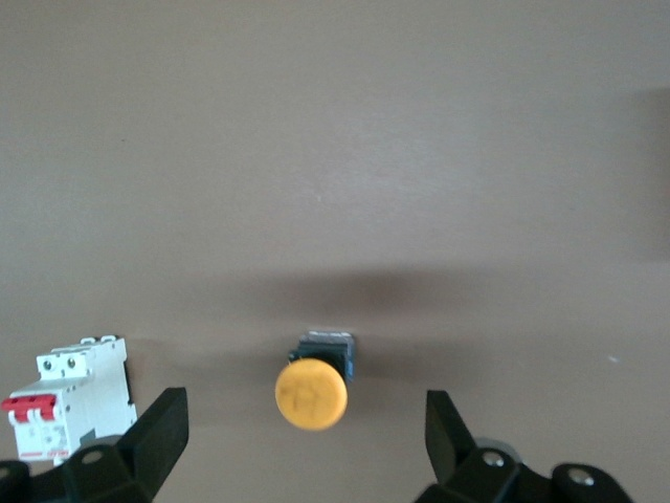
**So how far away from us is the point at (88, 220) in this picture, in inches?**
about 12.1in

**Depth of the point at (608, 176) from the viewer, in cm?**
about 26.5cm

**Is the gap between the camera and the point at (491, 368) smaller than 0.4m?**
yep

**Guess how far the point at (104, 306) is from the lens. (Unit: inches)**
about 12.2in

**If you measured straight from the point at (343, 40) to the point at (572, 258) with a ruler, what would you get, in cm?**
about 21.5cm

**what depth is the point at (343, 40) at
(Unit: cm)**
about 27.7cm

